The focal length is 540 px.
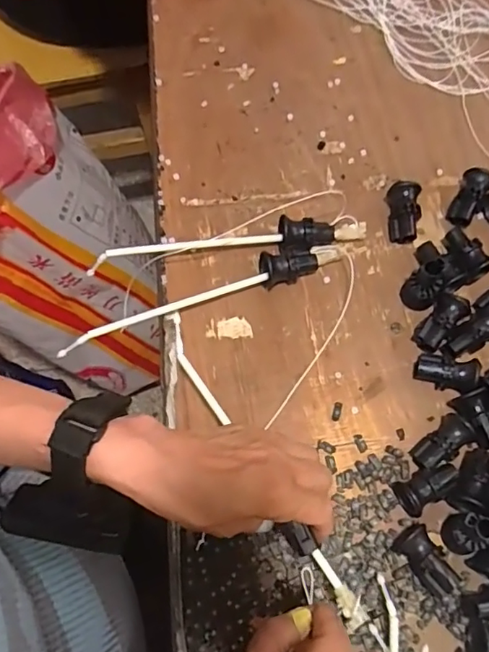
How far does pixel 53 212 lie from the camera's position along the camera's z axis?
0.744 m

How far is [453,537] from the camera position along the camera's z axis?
36.8cm

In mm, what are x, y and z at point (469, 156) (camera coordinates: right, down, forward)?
(214, -157, 521)

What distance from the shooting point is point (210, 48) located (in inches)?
22.61

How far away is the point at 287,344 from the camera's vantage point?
0.450 meters

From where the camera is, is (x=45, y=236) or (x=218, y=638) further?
(x=45, y=236)

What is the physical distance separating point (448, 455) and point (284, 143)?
317mm

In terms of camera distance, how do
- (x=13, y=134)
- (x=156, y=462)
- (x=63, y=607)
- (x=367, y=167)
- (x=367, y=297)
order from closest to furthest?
(x=156, y=462) < (x=63, y=607) < (x=367, y=297) < (x=367, y=167) < (x=13, y=134)

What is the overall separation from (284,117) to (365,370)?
0.257m

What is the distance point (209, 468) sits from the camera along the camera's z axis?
30.6 centimetres

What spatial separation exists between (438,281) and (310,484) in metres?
0.207

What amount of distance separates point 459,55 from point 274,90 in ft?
0.626

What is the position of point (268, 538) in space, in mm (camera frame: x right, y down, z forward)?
(18, 157, 381)

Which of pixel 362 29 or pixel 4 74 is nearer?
pixel 362 29

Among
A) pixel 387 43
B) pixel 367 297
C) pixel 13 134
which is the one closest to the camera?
pixel 367 297

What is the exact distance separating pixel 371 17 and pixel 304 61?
0.095m

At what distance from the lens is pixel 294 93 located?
1.792 feet

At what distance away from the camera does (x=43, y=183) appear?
0.731 meters

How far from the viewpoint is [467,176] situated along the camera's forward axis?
0.483m

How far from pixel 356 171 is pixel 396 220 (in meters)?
0.068

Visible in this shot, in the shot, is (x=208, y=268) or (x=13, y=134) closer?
(x=208, y=268)

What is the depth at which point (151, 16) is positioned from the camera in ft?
1.937

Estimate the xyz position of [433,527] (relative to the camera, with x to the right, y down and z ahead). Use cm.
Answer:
(14.5, 15.5, 39.0)
